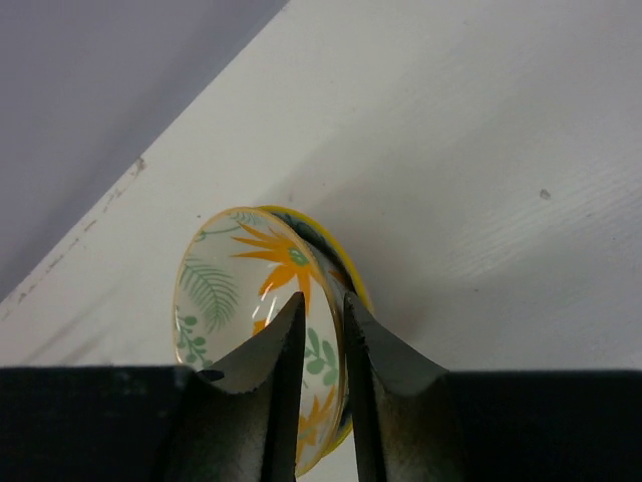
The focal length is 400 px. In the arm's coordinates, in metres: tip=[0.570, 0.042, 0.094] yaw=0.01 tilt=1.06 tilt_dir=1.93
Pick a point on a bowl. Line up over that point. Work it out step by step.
Bowl: at (246, 261)
Where the gripper would land: (334, 294)
Gap right in the image ≈ -0.072 m
Gap up in the image ≈ 0.017 m
Image right, in the arm's axes = (cos(yaw), sin(yaw)) = (cos(0.01), sin(0.01)) = (1.000, 0.010)
Image up, in the arm's axes = (-sin(yaw), cos(yaw)) = (-0.010, 1.000)
Move = gap right * image right + gap up * image up = -0.072 * (1.000, 0.010) + 0.017 * (-0.010, 1.000) = (-0.072, 0.016) m
Target = tip + move = (0.570, 0.042) + (-0.072, 0.016) = (0.498, 0.058) m
Length of the move = sqrt((-0.072)^2 + 0.016^2) = 0.074 m
Lined up before the move (within 0.02 m)? 0.074 >= 0.02, so no
